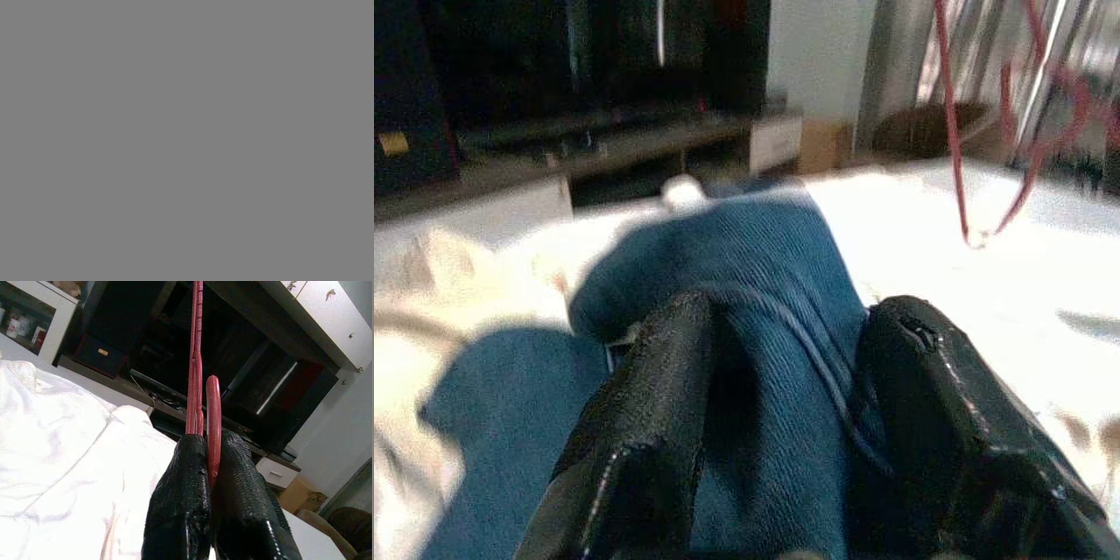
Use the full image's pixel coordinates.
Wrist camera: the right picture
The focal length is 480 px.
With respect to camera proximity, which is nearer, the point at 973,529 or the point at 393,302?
the point at 973,529

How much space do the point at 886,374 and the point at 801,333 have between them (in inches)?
0.70

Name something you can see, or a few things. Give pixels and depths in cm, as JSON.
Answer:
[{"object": "denim", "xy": [782, 303], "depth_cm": 9.5}]

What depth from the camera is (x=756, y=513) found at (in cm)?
8.2

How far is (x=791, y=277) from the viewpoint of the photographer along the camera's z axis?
100mm

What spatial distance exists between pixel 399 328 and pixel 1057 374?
45.1 cm

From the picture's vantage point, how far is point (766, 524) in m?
0.080

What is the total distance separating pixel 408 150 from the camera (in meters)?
1.011

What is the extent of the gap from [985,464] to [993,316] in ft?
1.228

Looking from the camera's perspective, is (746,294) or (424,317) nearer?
(746,294)

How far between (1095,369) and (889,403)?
1.047 ft

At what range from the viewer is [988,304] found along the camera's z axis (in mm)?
415

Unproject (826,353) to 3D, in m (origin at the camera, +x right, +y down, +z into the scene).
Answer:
(0.014, 0.015, 0.094)

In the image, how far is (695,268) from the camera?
0.367 feet

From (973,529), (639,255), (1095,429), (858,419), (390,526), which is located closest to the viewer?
(973,529)

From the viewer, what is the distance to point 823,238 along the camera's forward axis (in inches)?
4.42

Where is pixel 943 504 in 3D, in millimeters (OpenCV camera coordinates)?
(26, 31, 65)

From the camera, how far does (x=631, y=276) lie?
0.134 meters
